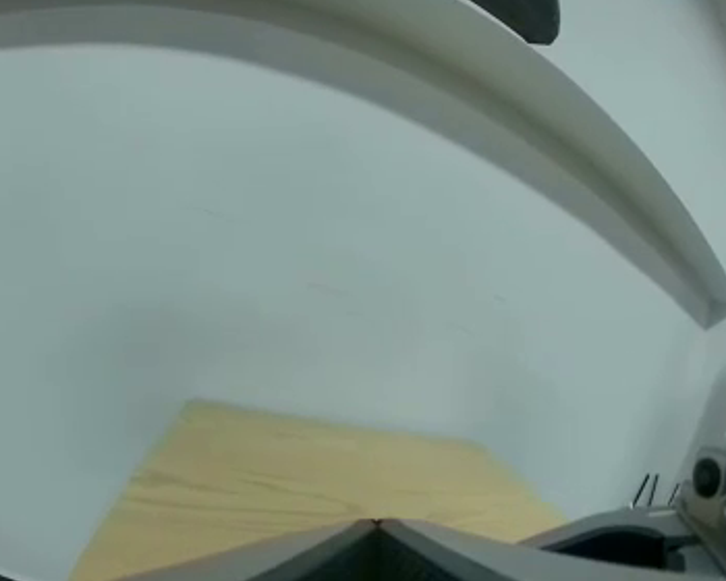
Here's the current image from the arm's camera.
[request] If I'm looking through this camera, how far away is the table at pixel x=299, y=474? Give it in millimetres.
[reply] Close to 341 mm.
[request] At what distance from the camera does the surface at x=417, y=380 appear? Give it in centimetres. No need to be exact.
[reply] 58 cm.
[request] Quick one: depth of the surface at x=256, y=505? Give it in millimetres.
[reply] Around 264 mm.
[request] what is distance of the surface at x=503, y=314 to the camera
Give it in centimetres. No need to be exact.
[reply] 63 cm.
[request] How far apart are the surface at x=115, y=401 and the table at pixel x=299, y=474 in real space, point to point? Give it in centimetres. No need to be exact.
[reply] Straight line: 36 cm.
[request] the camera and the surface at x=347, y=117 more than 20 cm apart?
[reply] yes
